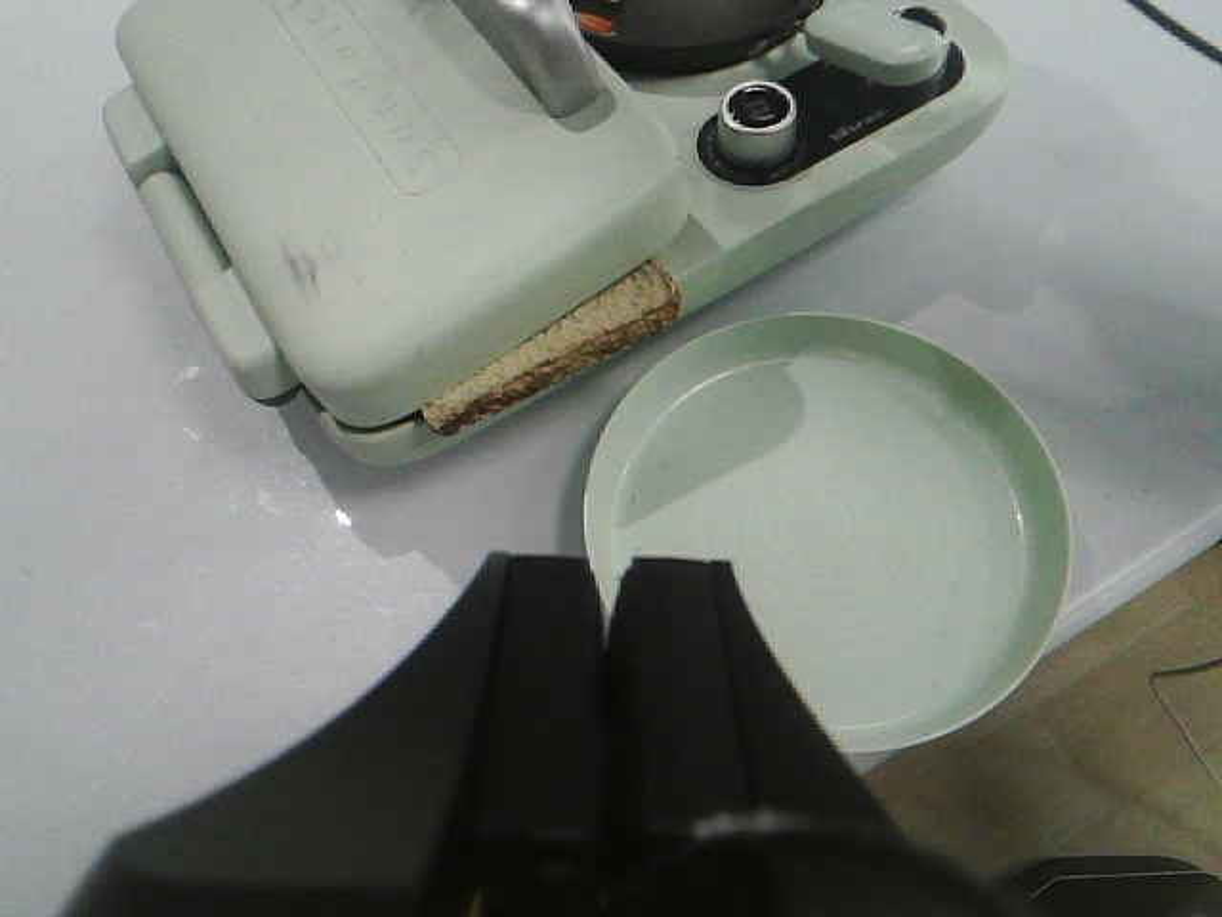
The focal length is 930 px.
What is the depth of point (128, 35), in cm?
42.1
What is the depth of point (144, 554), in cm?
40.3
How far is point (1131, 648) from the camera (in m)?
1.119
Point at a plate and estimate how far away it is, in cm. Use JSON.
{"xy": [829, 453], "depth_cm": 39.3}
